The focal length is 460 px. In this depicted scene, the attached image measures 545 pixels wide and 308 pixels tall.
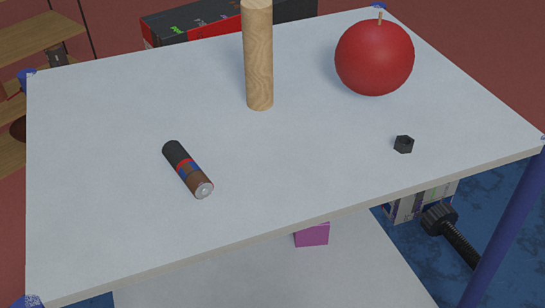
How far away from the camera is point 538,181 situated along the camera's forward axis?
35.4 cm

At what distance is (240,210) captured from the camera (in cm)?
29.3

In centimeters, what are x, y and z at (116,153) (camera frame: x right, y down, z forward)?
(-11.2, 0.0, 33.4)

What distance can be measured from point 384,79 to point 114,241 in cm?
22.0

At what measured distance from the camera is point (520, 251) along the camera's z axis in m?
0.617

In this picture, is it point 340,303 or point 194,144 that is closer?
point 194,144

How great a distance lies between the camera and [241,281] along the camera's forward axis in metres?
0.579

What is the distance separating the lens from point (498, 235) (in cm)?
40.7

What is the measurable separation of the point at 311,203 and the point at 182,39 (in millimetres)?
288

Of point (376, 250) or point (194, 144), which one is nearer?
point (194, 144)

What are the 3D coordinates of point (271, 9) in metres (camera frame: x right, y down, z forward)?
(-0.001, -0.099, 0.318)

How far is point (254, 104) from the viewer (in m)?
0.364

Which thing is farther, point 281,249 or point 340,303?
point 281,249

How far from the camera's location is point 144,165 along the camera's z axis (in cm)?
32.4

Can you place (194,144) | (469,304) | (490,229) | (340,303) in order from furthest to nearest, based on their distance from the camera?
1. (490,229)
2. (340,303)
3. (469,304)
4. (194,144)

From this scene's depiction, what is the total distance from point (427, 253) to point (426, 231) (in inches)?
1.14

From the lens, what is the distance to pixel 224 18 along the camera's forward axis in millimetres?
524

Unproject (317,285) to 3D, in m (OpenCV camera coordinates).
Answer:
(0.055, 0.163, 0.573)

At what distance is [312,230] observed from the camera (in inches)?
23.34

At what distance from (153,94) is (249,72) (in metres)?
0.093

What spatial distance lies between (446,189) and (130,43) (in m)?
1.996

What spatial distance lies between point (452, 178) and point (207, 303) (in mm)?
353

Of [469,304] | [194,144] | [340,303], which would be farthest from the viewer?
[340,303]
